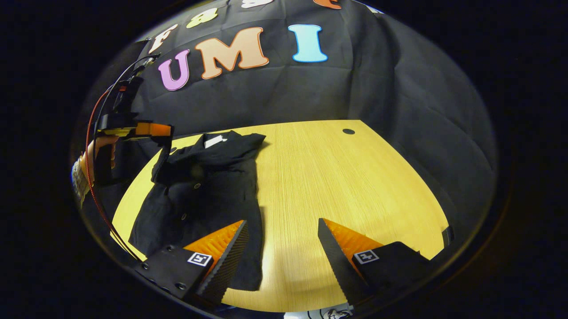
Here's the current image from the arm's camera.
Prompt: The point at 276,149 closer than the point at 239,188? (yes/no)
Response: no

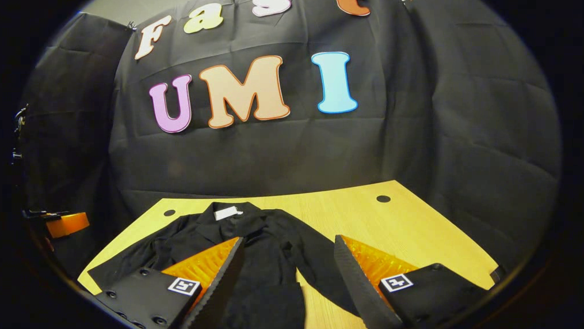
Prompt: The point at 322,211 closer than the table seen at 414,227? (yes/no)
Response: no

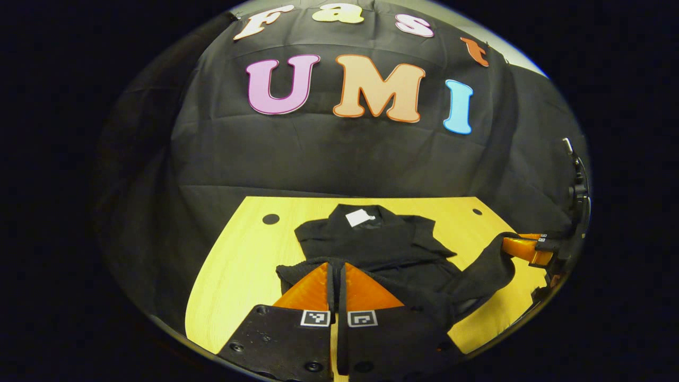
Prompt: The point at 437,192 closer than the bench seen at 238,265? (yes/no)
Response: no

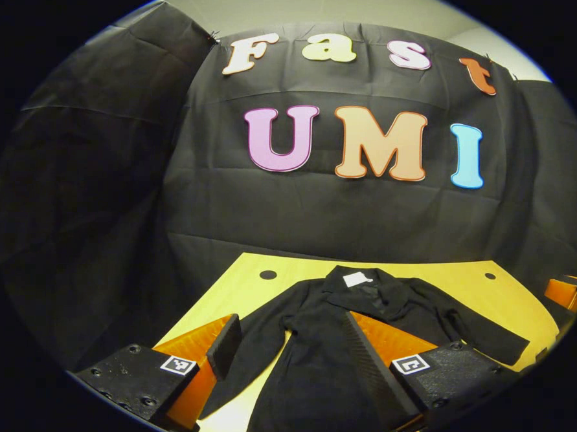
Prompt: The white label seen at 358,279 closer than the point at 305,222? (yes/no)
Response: yes

